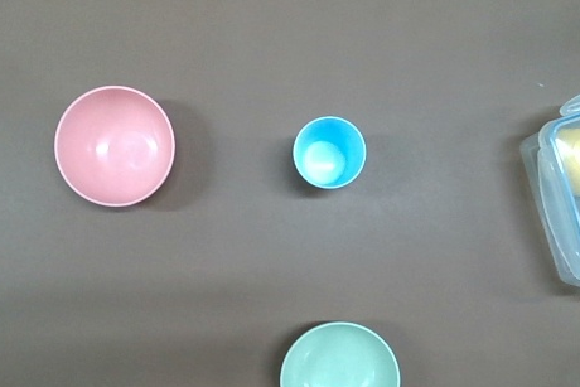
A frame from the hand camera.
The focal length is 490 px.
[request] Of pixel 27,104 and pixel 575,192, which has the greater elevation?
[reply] pixel 575,192
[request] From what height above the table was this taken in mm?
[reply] 597
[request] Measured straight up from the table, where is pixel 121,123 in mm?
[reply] 18
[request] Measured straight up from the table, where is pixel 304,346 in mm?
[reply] 19
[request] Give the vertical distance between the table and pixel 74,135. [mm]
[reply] 35
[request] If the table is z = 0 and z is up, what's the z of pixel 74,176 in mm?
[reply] 37
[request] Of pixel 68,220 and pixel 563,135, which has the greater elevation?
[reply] pixel 563,135
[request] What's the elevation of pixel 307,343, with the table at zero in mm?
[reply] 18
